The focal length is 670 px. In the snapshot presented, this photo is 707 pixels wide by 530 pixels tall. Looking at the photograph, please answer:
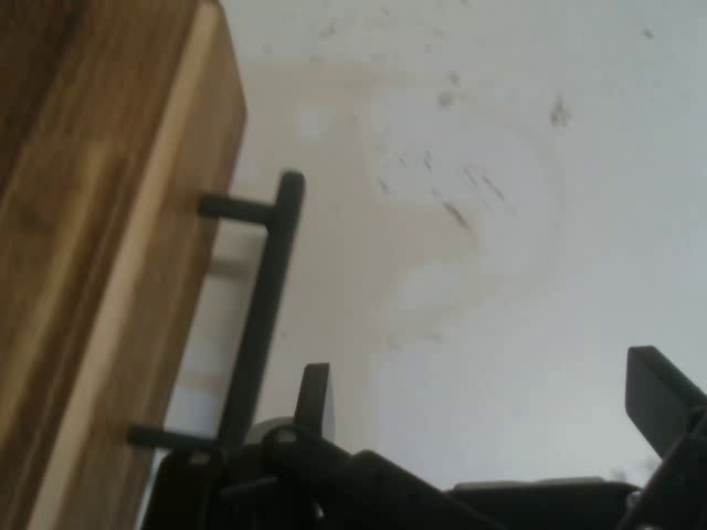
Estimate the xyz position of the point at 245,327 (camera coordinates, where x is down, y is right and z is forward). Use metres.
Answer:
(0.032, -0.056, 0.342)

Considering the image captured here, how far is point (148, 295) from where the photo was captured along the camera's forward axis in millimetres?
315

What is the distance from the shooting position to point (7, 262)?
0.278 metres

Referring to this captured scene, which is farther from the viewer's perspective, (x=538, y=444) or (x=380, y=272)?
(x=380, y=272)

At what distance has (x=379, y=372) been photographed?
40.3cm

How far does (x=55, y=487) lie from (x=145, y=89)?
18.0 centimetres

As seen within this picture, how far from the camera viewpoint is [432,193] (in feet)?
1.487

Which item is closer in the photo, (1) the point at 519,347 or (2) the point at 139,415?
(2) the point at 139,415

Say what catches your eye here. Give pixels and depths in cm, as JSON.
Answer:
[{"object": "handle bar", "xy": [260, 316], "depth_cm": 34.3}]

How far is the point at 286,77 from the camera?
0.485 meters

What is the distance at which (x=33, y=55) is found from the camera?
32.0 centimetres

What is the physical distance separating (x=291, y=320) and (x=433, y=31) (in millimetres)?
251

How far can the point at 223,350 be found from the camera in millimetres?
405

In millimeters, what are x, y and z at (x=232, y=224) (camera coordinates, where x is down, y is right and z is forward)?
(-26, -80, 438)

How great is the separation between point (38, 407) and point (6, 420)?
0.012 m

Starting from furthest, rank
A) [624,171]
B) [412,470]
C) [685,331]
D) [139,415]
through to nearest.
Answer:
[624,171] → [685,331] → [412,470] → [139,415]

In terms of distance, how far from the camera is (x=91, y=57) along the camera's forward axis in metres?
0.322

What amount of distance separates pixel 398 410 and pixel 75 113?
0.235 metres
